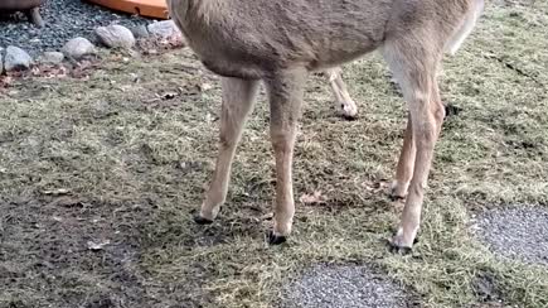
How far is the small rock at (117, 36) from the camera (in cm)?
662.9
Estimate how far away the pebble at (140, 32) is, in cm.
684.4
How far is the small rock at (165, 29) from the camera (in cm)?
691.4
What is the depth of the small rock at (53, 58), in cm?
627.7
